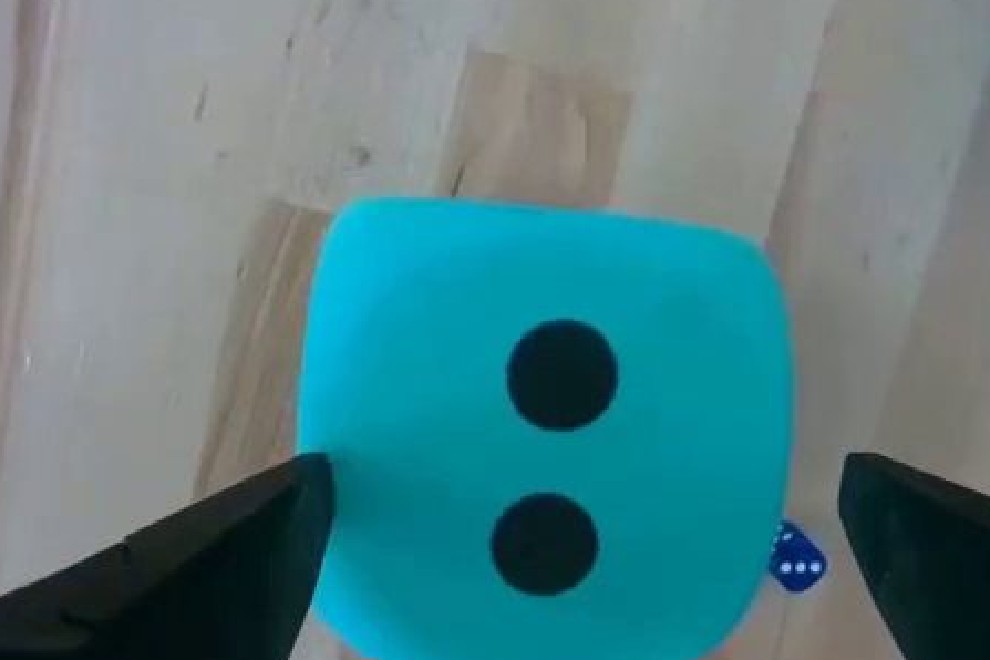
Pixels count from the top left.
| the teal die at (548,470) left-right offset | Left: 0.7 cm |
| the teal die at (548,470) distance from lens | 10.9 cm |
